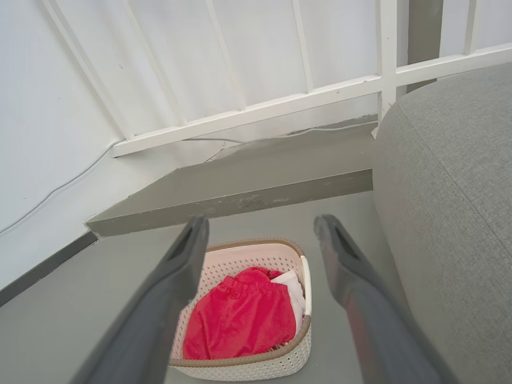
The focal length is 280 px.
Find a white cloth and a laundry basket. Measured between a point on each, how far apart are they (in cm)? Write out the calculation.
White cloth: pixel (287, 279), depth ~ 54.4 cm
Laundry basket: pixel (272, 253), depth ~ 54.9 cm
Gap in the image plane ~ 5.7 cm
Depth gap = 54.9 - 54.4 = 0.5 cm
Straight-line distance = sqrt(gap in the image plane**2 + depth gap**2) = sqrt(5.7**2 + 0.5**2) = 5.7 cm
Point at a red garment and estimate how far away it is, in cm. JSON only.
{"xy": [242, 322], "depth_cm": 47.6}
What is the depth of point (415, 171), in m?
0.34
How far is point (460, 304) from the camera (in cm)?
23.9
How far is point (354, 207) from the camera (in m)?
0.72
